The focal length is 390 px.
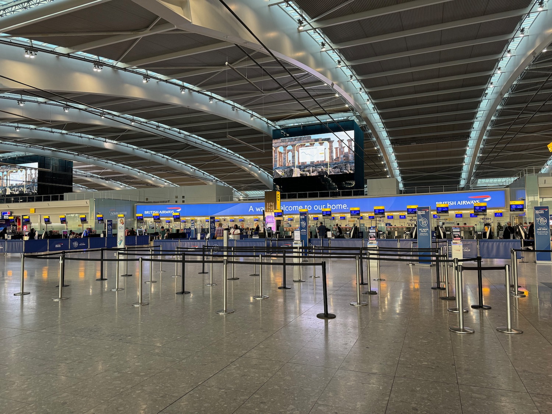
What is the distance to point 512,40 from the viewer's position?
17109mm

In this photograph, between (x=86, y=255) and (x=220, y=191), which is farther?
(x=220, y=191)

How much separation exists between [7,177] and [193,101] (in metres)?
31.0

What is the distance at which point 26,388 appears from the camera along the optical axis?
3.51 m

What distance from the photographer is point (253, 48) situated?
544 inches

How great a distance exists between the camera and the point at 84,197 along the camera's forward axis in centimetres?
3606

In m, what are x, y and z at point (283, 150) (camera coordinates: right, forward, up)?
(0.60, 31.47, 4.53)

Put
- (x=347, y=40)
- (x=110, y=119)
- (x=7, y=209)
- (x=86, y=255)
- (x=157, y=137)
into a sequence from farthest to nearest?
(x=7, y=209) → (x=157, y=137) → (x=110, y=119) → (x=86, y=255) → (x=347, y=40)

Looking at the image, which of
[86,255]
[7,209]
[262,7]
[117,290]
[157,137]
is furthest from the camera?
[7,209]

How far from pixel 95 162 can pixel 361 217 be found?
2888 centimetres

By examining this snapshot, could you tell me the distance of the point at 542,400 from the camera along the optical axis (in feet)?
10.7

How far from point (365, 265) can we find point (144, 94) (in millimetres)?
14630

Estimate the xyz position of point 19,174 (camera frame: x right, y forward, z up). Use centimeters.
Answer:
(-2711, 4156, 342)

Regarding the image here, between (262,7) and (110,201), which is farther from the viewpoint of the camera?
(110,201)

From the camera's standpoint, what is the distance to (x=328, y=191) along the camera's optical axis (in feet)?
99.2

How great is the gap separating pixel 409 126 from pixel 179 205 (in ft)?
65.9

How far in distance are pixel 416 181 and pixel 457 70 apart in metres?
30.8

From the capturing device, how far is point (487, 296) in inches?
317

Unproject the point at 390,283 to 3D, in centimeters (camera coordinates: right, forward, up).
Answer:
(285, 983, -191)

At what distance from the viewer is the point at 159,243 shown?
22.6 meters

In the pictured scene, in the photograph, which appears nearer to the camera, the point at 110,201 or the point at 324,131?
the point at 324,131

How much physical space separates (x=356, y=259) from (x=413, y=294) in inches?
74.0

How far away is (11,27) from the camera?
12836 millimetres
